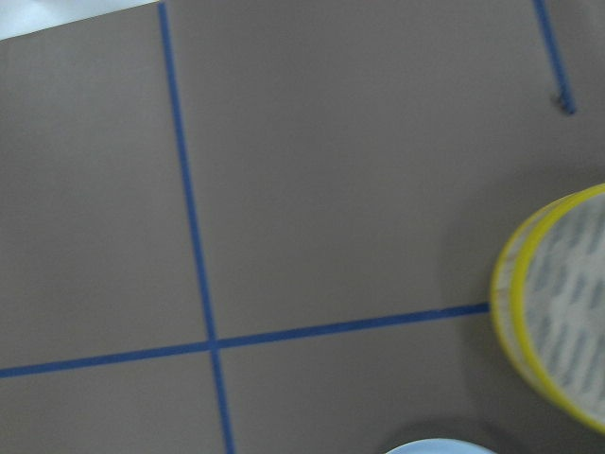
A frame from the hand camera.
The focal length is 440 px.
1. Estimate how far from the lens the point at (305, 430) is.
436 mm
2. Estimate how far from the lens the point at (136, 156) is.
481 mm
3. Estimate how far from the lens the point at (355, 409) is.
431 mm
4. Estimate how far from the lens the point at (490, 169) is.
426 mm
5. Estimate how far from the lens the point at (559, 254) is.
373 mm
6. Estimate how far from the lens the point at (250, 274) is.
454 mm
